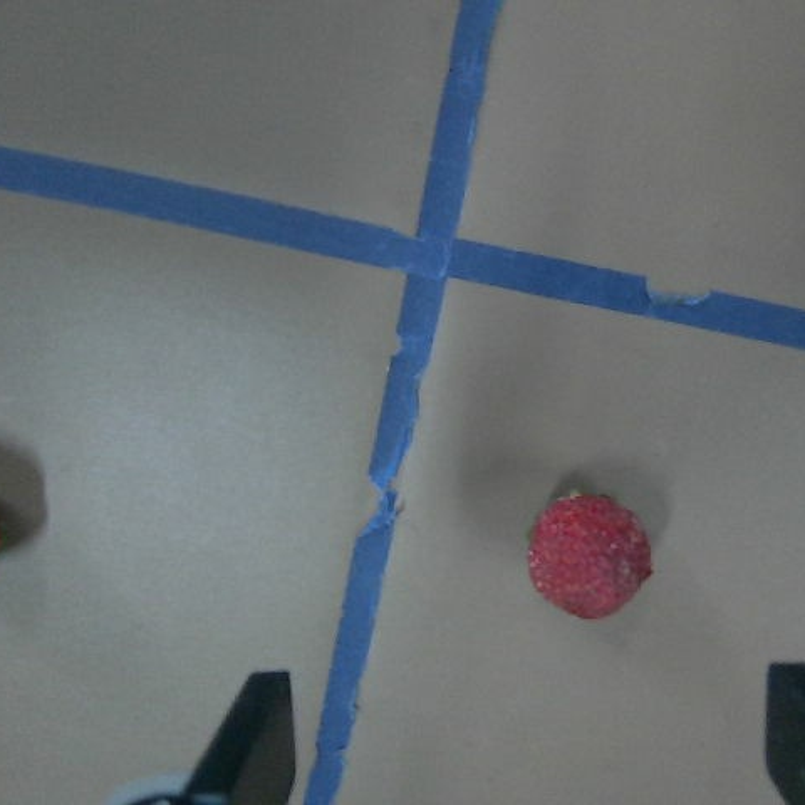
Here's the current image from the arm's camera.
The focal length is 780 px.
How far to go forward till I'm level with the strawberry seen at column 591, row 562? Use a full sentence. The axial distance from the jaws to the strawberry seen at column 591, row 562 is 0.023 m.
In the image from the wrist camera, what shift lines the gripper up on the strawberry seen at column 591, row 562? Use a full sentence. To aim the arm at the strawberry seen at column 591, row 562, jog it 0.017 m to the right and 0.019 m up.
